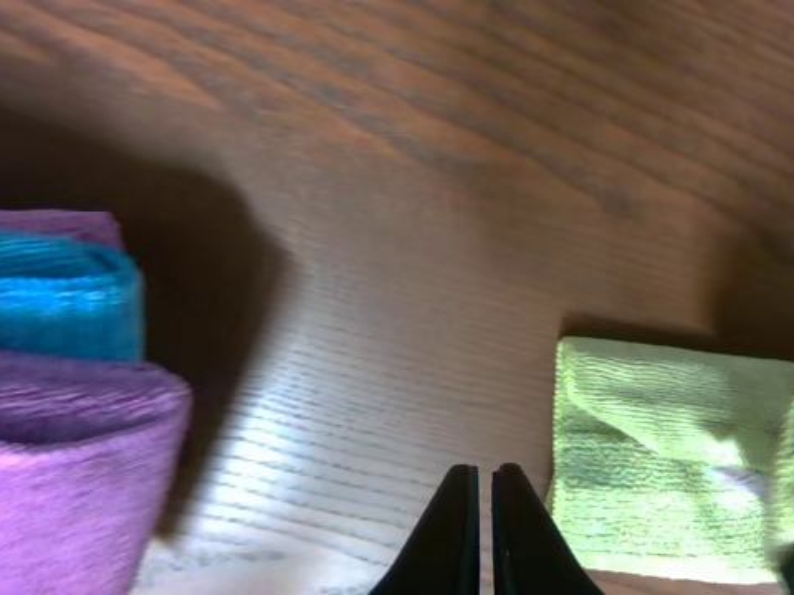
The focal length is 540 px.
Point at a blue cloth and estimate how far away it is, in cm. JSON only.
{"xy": [40, 290], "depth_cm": 14.0}
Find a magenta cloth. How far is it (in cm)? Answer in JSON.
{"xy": [63, 427], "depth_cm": 13.0}
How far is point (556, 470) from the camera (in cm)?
23.6
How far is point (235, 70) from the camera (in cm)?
20.9
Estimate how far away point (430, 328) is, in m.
0.234
